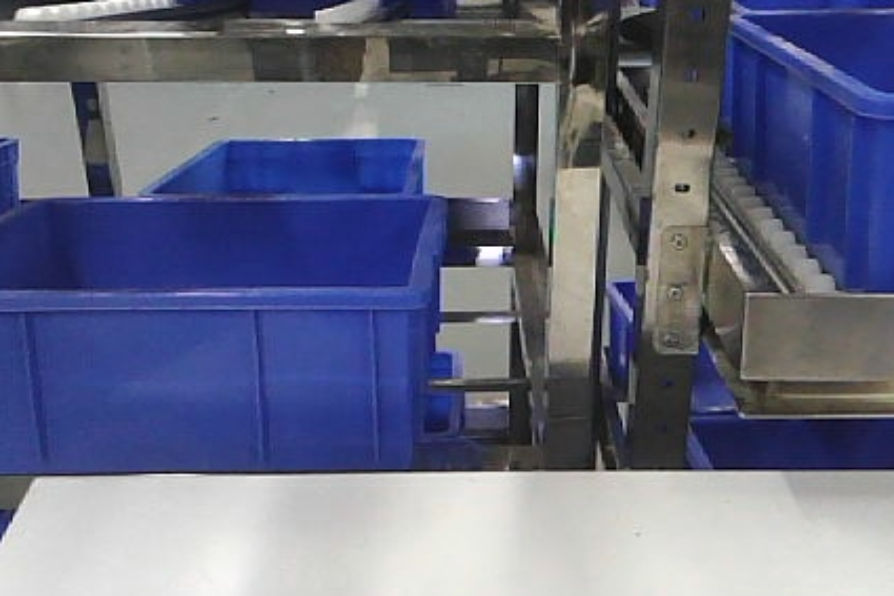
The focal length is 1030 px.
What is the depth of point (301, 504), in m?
0.812
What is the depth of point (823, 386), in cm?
81.5
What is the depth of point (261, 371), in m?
0.893
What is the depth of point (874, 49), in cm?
116.6
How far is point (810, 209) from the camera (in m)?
0.884
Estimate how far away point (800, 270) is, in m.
0.885
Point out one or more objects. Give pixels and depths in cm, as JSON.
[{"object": "blue bin behind", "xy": [282, 165], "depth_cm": 161.2}, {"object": "steel shelving rack", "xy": [770, 350], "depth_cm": 77.0}]
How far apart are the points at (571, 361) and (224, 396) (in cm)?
31.6
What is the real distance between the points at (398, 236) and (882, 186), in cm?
59.6
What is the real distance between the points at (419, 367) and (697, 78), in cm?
34.7
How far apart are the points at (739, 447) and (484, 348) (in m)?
0.999
